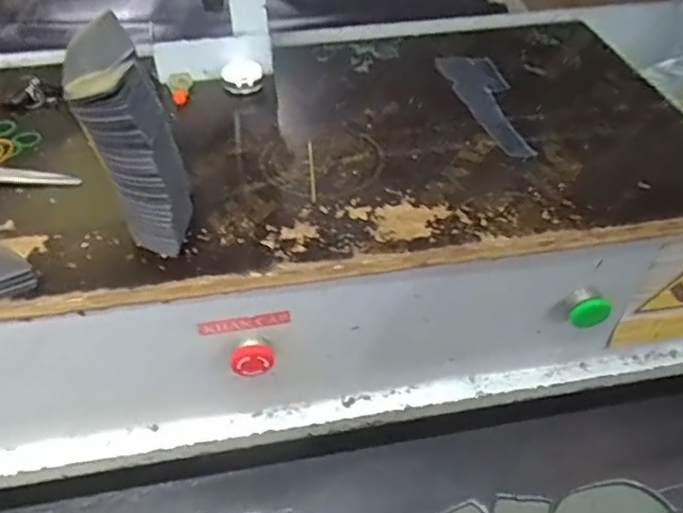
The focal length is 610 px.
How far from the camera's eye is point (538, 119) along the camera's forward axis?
643 millimetres

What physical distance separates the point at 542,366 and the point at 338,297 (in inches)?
11.17

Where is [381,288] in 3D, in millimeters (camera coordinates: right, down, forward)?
(35, 27, 528)

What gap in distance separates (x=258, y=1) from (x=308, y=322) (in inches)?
15.08

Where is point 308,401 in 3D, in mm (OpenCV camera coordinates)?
(-35, 153, 643)

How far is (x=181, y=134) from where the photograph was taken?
0.658m

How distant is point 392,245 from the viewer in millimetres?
512

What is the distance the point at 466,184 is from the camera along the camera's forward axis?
57.8 cm

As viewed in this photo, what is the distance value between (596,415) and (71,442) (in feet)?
1.961

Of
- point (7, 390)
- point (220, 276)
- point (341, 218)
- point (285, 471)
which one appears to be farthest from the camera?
point (285, 471)

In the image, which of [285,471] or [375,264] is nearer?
[375,264]

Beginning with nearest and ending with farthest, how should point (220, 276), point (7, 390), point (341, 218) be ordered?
1. point (220, 276)
2. point (341, 218)
3. point (7, 390)

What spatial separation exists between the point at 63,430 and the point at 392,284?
1.227ft

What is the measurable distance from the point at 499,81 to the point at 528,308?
27.5 centimetres

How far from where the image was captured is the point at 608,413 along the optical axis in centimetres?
74.4

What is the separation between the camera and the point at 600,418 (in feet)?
2.427

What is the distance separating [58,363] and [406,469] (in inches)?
15.59

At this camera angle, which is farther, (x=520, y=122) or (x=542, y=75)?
(x=542, y=75)

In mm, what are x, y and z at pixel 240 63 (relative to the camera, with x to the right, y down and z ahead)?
(-117, -223, 706)

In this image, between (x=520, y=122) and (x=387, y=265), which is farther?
(x=520, y=122)

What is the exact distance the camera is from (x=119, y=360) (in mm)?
595

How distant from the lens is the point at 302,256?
501 millimetres

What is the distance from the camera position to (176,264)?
500mm
